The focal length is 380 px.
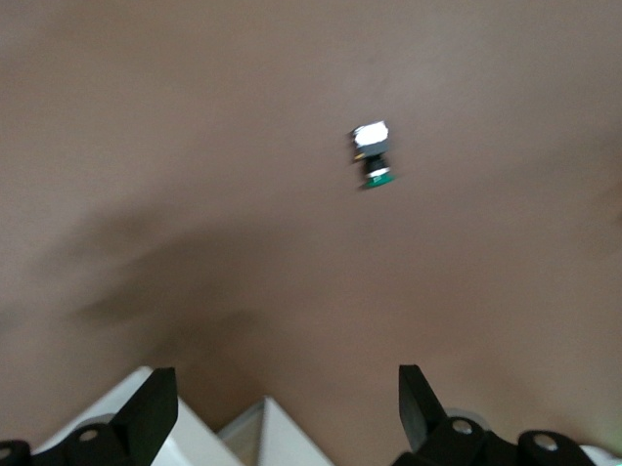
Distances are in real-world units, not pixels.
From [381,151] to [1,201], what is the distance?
0.506 meters

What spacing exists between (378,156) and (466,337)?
30.3cm

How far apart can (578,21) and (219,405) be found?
0.726 meters

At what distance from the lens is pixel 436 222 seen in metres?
0.527

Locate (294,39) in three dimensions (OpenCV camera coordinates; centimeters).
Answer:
(-2.0, -24.4, 47.5)

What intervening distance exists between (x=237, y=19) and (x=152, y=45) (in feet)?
0.366

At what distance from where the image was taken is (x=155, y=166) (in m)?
0.501

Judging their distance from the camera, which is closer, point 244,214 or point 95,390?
point 244,214

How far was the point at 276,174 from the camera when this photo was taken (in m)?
0.508

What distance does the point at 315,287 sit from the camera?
54.1 cm

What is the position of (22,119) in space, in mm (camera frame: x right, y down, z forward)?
(-370, -145, 483)

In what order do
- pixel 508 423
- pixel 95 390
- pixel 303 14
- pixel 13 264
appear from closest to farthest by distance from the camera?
pixel 303 14, pixel 13 264, pixel 95 390, pixel 508 423

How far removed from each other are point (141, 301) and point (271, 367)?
21.1 centimetres

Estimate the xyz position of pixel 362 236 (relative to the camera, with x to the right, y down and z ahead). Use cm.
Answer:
(7.2, 0.5, 52.9)

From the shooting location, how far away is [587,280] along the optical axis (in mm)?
552

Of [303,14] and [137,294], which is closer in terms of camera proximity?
[303,14]

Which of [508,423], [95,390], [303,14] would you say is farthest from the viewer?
[508,423]

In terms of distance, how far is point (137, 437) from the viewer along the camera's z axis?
117mm

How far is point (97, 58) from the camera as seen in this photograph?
0.472 m

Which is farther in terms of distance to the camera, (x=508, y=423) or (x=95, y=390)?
(x=508, y=423)

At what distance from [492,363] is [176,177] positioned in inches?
21.22

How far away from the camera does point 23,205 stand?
50.3 cm

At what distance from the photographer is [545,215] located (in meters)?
0.530
